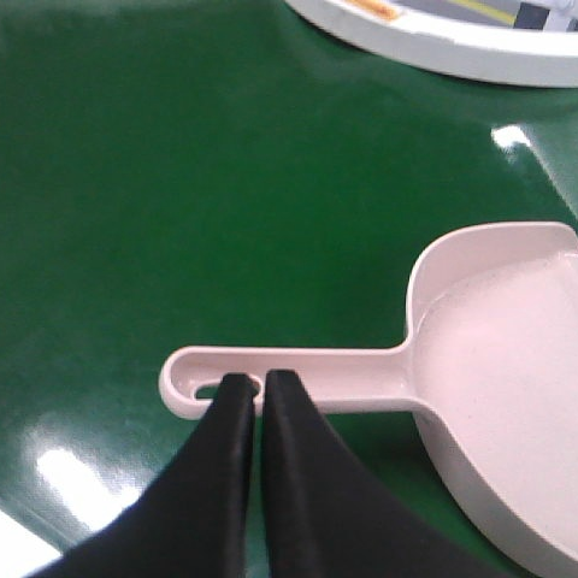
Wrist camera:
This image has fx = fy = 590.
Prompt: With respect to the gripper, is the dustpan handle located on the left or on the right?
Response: For the dustpan handle, it's right.

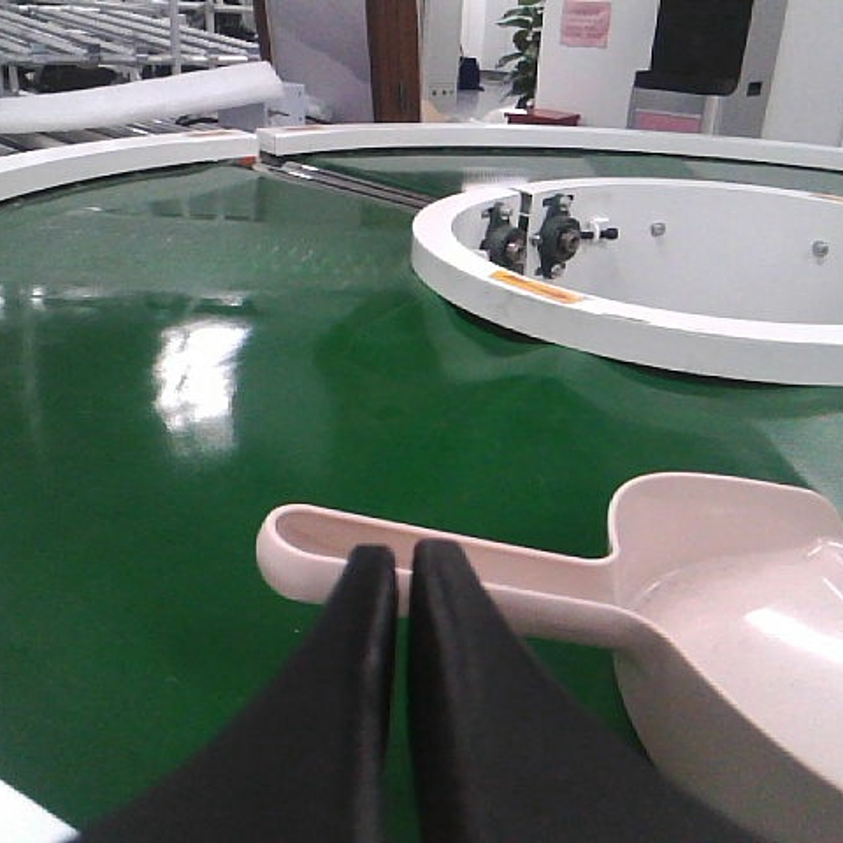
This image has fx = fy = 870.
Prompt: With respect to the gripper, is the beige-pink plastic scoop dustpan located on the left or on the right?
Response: For the beige-pink plastic scoop dustpan, it's right.

